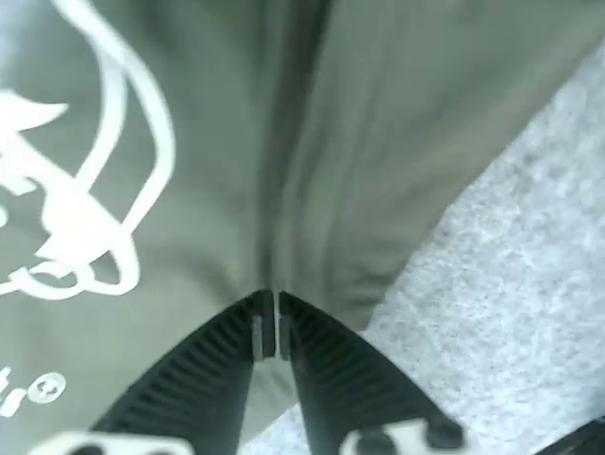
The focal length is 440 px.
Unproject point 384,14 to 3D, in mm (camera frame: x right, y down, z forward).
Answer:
(24, -64, 132)

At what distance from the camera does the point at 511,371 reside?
0.700 feet

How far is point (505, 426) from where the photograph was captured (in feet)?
0.762

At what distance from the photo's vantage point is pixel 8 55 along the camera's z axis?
0.443 feet

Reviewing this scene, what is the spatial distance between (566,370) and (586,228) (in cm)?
8.1

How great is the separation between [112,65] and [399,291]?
0.135 m

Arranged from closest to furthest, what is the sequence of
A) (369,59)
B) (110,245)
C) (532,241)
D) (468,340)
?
(369,59) → (110,245) → (532,241) → (468,340)

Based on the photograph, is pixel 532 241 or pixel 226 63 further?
pixel 532 241

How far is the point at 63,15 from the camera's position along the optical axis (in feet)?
0.428

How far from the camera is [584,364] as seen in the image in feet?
0.700

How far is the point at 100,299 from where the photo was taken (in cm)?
16.0

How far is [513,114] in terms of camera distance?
14.2 centimetres

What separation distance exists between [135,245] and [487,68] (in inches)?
5.15

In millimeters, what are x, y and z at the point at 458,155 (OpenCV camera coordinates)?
(51, -24, 144)

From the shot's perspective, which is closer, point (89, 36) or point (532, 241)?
point (89, 36)

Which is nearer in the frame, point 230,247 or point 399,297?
point 230,247

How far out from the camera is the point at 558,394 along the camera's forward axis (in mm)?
222

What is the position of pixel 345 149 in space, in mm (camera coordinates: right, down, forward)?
(14, -25, 143)

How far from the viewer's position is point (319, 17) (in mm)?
127

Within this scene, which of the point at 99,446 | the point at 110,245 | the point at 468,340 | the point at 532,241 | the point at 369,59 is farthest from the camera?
the point at 468,340

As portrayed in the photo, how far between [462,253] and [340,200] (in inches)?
2.48

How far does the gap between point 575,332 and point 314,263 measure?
0.132m

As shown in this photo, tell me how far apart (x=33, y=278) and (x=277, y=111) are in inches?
4.08
